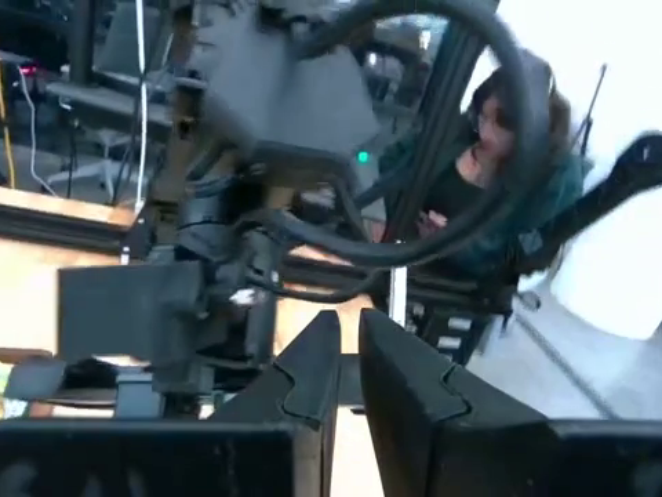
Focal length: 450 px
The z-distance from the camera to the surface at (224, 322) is 6.8 inches.
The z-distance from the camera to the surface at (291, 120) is 6.2 inches.
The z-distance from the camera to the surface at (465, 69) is 24.8 inches.
